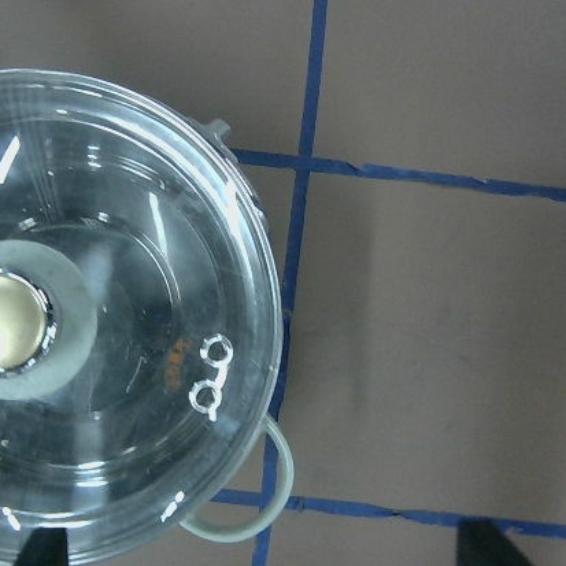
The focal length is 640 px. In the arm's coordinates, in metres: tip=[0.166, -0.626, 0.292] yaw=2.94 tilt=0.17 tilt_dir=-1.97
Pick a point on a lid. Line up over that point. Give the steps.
Lid: at (155, 254)
Where the gripper would land: (228, 446)
Offset right in the picture ≈ -0.037 m
Offset up in the picture ≈ 0.106 m
Picture right, in the arm's axes = (cos(yaw), sin(yaw)) = (cos(2.94), sin(2.94)) = (-0.980, 0.200)
Picture up, in the arm's axes = (-sin(yaw), cos(yaw)) = (-0.200, -0.980)
Move = offset right × picture right + offset up × picture up = -0.037 × (-0.980, 0.200) + 0.106 × (-0.200, -0.980) = (0.015, -0.111) m
Target = tip + move = (0.166, -0.626) + (0.015, -0.111) = (0.181, -0.737) m
Length of the move = √(0.015² + (-0.111)²) = 0.112 m
Already lined up (within 0.02 m)? 0.112 ≥ 0.02, so no
